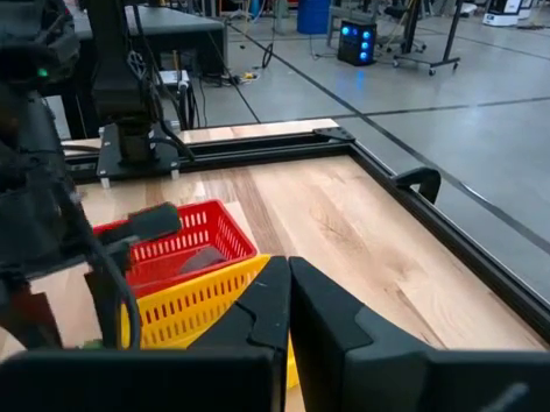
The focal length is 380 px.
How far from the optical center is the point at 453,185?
2.400 meters

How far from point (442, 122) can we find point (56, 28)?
3454 mm

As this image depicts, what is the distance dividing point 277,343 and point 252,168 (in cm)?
58.6

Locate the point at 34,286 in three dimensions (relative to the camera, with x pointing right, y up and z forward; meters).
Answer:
(-0.259, -0.087, 0.389)

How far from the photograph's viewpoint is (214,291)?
342mm

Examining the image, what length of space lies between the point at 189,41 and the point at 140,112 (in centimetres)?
77.6

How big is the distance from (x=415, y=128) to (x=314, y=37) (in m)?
3.201

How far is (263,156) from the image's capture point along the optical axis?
0.647 metres

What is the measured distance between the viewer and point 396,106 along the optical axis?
3.564m

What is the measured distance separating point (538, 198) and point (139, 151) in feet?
8.141

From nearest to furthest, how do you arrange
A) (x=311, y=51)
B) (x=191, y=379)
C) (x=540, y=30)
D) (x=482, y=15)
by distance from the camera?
(x=191, y=379) < (x=311, y=51) < (x=540, y=30) < (x=482, y=15)

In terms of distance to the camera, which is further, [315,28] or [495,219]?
[315,28]

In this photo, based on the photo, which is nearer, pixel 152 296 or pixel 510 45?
pixel 152 296

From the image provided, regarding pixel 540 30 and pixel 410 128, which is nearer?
pixel 410 128

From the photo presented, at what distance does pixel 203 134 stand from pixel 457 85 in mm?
4237

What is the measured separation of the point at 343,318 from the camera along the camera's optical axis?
6.9 centimetres

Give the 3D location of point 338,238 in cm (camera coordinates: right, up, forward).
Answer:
(8.0, -4.1, 48.7)

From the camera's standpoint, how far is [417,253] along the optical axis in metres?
0.469

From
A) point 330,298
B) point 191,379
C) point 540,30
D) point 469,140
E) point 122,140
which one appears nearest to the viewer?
point 191,379

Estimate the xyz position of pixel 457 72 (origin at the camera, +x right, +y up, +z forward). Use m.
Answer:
(2.189, 1.609, 4.680)

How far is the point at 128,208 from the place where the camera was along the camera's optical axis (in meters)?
0.521

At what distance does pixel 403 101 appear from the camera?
3699 millimetres

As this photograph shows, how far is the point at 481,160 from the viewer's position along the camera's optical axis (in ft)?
8.886
